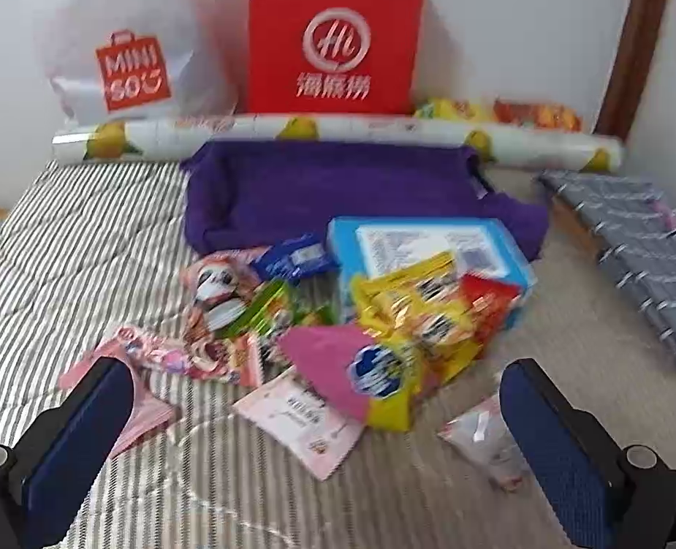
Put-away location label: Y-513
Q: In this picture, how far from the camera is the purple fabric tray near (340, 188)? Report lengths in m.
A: 0.521 metres
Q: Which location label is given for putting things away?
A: The put-away location label is Y-513.
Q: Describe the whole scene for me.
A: Brightly wrapped packets are scattered over a striped, quilted-looking cloth, between two dark gripper fingers at the sides of the view. Behind them are a blue box, a purple fabric item and a long white roll with a yellow fruit print. A white Miniso bag and a red bag with white lettering stand against the pale wall at the back.
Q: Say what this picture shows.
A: A pile of colorful snack or candy packets lies on a striped cloth surface, with a purple fabric item, a blue box and some bags behind it.
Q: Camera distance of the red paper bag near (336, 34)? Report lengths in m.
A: 0.514 metres
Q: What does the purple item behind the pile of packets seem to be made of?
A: Soft fabric
